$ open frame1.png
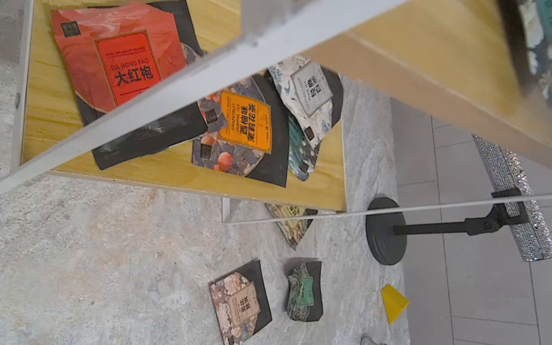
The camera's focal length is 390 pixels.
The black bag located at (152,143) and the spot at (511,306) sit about 70.5 cm from each other.
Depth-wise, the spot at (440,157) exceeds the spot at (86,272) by 48.2 cm.
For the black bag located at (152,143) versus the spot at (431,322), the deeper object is the spot at (431,322).
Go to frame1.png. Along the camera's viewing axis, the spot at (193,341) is 42.1 cm out.
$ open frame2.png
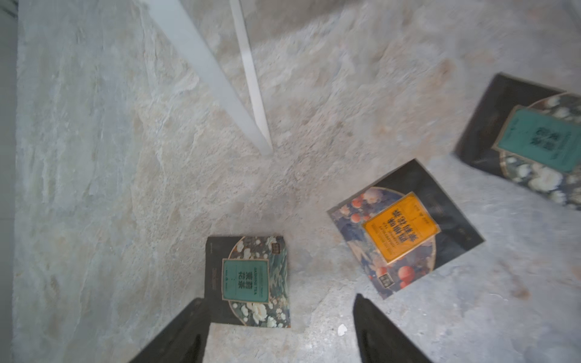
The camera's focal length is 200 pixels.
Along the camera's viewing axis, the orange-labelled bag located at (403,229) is 17.1 cm out.
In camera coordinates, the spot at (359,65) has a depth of 19.6 cm.
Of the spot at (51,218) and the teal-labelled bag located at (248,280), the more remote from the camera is the spot at (51,218).
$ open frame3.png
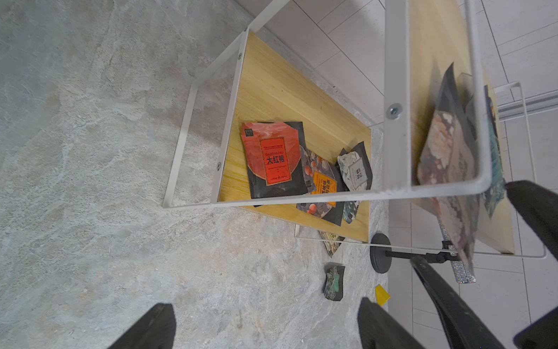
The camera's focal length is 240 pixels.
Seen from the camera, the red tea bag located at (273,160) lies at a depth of 26.7 cm.
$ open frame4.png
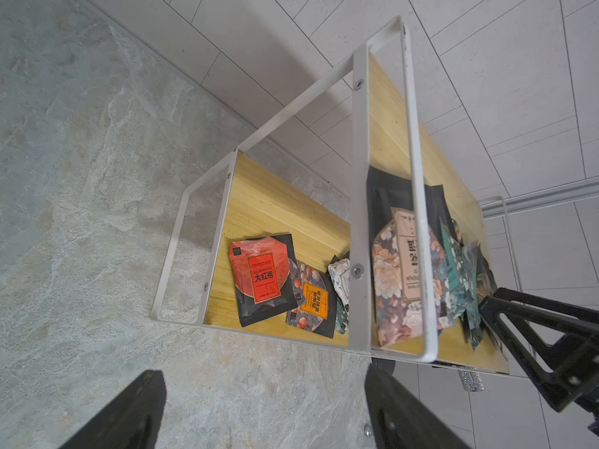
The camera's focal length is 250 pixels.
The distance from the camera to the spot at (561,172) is 65.7 cm.
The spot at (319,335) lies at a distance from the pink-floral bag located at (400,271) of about 22.8 cm.
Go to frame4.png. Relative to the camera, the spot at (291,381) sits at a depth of 48.7 cm.
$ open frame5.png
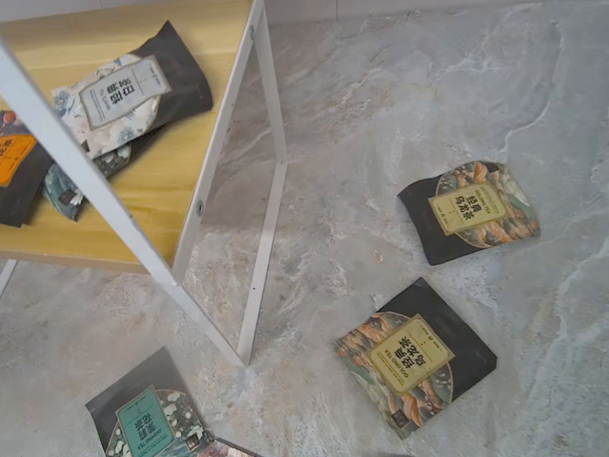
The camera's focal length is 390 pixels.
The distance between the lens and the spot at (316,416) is 28.5 cm.
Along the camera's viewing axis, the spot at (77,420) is 29.9 cm out.
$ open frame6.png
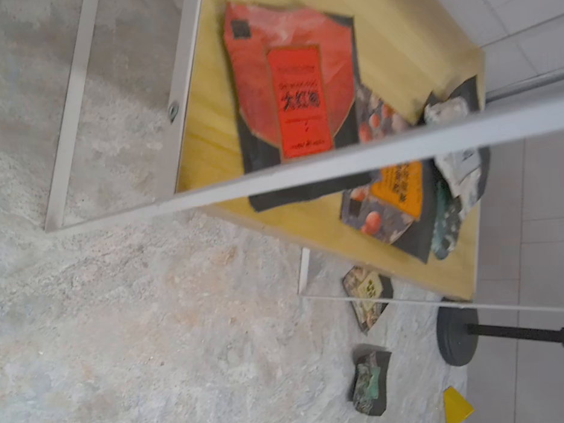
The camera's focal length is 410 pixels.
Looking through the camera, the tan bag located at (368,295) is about 54.6 cm away.
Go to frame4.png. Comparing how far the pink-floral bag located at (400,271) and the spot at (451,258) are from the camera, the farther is the spot at (451,258).
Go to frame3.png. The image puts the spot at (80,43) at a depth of 29.5 cm.
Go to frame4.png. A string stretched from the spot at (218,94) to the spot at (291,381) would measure 55.8 cm.
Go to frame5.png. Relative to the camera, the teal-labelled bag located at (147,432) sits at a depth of 28.5 cm.
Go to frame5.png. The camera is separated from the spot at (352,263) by 34.7 cm.
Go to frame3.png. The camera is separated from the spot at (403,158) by 10.8 cm.
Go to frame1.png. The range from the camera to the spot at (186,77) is 8.4 cm.
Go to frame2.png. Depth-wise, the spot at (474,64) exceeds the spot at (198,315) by 8.9 cm.
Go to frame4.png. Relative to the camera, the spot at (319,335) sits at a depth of 33.6 cm.
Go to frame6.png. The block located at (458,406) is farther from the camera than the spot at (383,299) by 12.0 cm.
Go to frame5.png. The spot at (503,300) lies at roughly 31.7 cm from the camera.
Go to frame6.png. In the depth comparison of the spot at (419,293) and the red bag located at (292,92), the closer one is the red bag located at (292,92).
